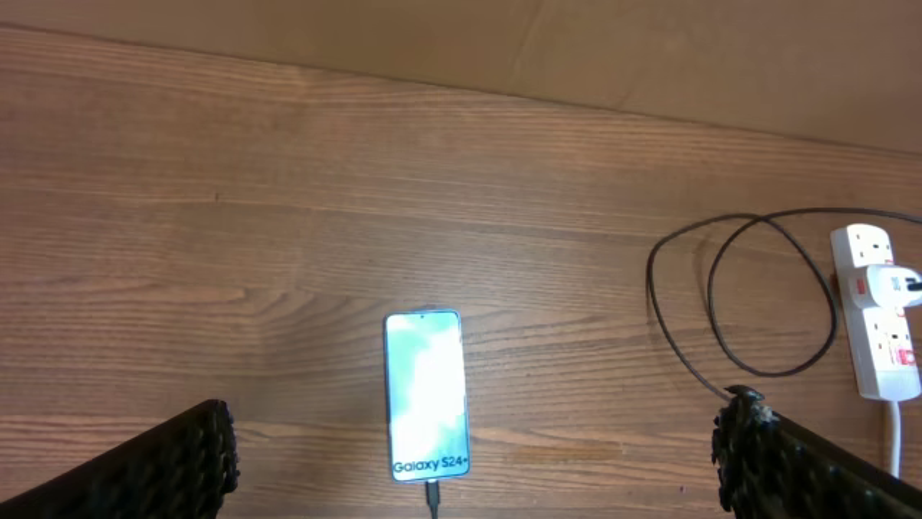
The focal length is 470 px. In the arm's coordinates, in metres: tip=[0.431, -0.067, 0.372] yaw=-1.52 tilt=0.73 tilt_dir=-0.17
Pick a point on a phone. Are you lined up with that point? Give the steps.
Phone: pixel (424, 352)
Spot straight below the gripper: (384, 389)
Gap right in the picture ≈ 0.038 m
Gap up in the picture ≈ 0.036 m
Picture right, in the arm's axes = (cos(yaw), sin(yaw)) = (cos(-1.52), sin(-1.52)) = (0.051, -0.999)
Picture up, in the arm's axes = (-sin(yaw), cos(yaw)) = (0.999, 0.051)
Move = gap right × picture right + gap up × picture up = 0.038 × (0.051, -0.999) + 0.036 × (0.999, 0.051) = (0.038, -0.036) m
Goal = tip + move = (0.431, -0.067) + (0.038, -0.036) = (0.469, -0.103) m
Length of the move = √(0.038² + (-0.036)²) = 0.052 m
Lined up (within 0.02 m)? 0.052 ≥ 0.02, so no
